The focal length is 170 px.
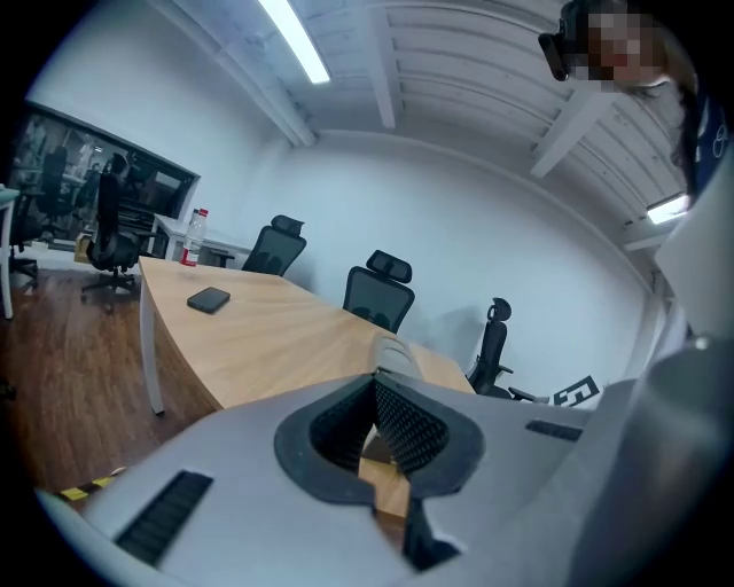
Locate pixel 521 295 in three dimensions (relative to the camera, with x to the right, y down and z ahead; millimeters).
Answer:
(1502, 35, 1403)

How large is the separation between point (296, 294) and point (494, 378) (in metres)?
1.44

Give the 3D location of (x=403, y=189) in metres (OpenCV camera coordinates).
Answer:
(0.350, -1.080, 1.661)

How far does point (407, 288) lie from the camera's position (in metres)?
1.30

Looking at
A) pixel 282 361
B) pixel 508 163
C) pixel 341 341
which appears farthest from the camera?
pixel 508 163

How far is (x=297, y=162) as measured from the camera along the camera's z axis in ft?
6.45

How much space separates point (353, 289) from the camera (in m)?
1.20

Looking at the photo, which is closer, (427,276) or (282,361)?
(282,361)

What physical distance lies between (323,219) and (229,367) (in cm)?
190.4

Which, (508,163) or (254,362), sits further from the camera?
(508,163)

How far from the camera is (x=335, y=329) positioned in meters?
0.63

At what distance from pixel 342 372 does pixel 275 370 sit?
0.497ft

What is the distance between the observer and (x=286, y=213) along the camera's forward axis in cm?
196.4

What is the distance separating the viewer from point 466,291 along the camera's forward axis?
5.030ft

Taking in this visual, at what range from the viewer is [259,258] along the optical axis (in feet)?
4.67

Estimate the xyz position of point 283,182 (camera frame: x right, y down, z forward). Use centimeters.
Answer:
(-117.2, -148.6, 199.3)

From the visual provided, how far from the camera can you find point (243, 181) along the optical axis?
1.91 m

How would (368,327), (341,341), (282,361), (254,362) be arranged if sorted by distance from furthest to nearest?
(368,327) > (341,341) > (282,361) > (254,362)

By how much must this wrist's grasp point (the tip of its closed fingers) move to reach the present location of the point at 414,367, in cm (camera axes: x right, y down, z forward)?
(10.3, 13.5, 29.4)

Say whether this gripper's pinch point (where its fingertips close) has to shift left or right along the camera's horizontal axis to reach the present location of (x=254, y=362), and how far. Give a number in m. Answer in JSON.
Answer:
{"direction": "left", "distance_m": 0.223}

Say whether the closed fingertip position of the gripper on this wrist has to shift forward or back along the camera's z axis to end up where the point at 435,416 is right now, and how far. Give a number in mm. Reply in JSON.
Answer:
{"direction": "back", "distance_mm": 51}

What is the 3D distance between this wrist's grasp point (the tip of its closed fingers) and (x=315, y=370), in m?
0.29

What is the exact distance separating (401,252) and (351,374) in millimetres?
1454

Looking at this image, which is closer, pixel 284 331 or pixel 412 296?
pixel 284 331

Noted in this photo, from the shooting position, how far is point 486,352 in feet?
3.96

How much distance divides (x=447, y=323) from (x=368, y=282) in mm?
905

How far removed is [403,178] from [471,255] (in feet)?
3.56
